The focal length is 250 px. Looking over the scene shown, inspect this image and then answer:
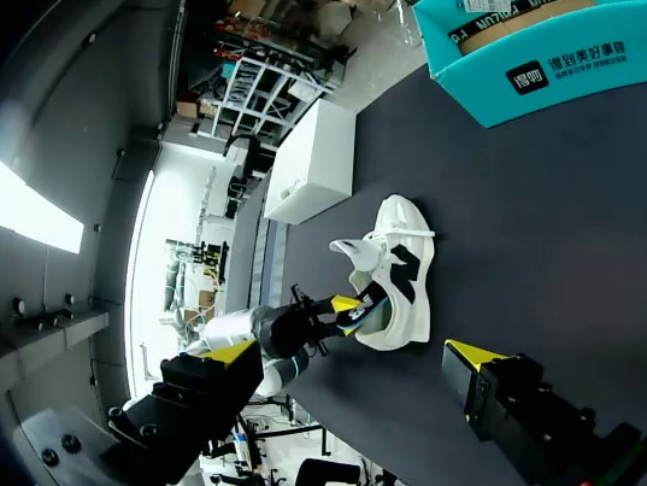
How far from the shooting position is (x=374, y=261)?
1.264 feet

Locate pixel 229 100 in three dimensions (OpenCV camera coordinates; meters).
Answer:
(-1.575, -2.282, 3.435)

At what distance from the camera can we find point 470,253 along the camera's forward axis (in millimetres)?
352

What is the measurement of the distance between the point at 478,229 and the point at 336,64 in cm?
363.7

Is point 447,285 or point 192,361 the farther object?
point 447,285

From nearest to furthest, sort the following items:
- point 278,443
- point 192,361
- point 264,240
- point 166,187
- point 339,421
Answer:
point 192,361, point 339,421, point 264,240, point 278,443, point 166,187

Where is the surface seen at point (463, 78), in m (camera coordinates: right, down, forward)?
(0.184, -0.232, 0.257)

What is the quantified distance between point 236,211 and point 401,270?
4.035 m

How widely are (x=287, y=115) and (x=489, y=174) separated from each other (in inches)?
177.77

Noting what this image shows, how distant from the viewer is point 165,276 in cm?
150.1

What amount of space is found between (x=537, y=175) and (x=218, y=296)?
453.0 centimetres

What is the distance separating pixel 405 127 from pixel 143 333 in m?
5.055

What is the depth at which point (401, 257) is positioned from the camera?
0.391m

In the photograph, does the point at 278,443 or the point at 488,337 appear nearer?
the point at 488,337

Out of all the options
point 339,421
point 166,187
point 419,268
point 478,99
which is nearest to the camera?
point 478,99

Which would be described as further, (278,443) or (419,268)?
(278,443)

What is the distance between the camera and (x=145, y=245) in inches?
150.85

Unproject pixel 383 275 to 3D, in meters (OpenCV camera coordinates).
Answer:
(0.093, 0.050, 0.382)

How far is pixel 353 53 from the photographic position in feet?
9.449

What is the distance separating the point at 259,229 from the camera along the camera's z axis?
1.613 metres

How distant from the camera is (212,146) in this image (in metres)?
4.462

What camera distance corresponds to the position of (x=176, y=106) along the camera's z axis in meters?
3.923

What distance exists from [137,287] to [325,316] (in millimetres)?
4584
